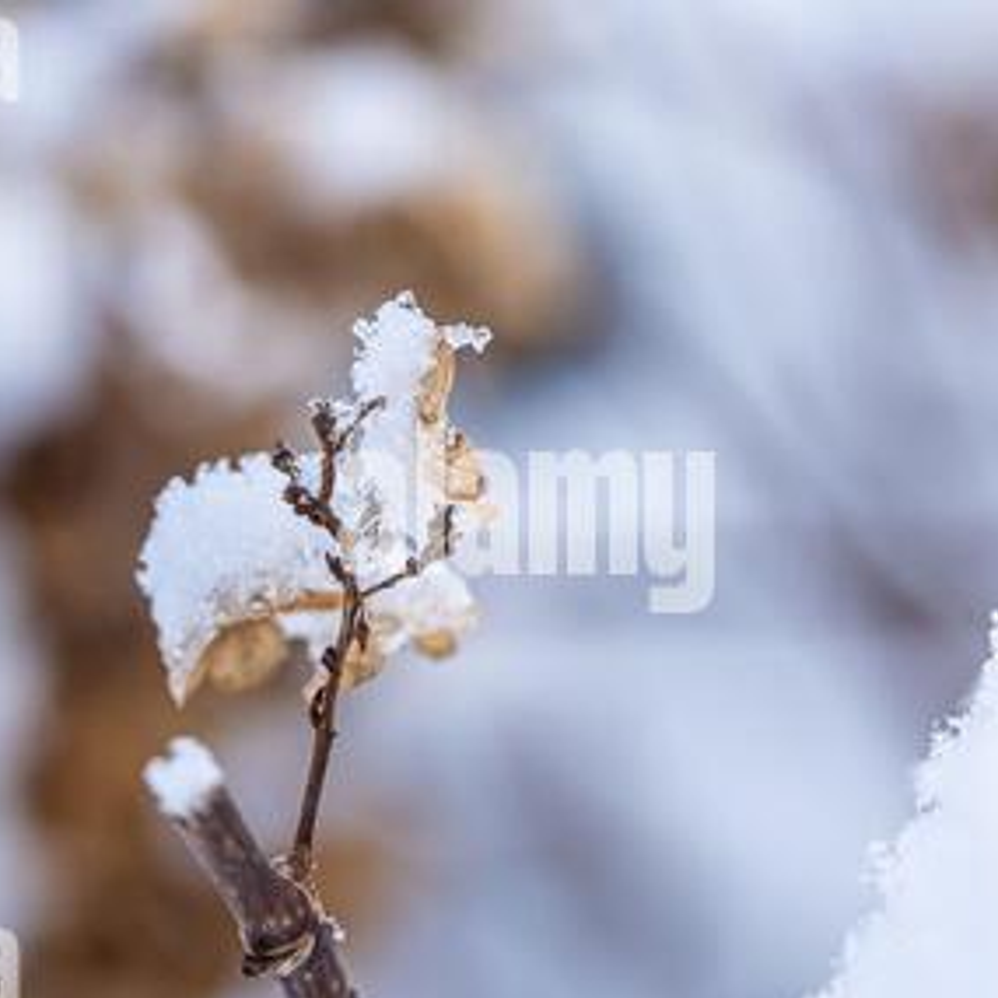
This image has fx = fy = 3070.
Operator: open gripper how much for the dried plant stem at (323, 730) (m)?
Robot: 0.002
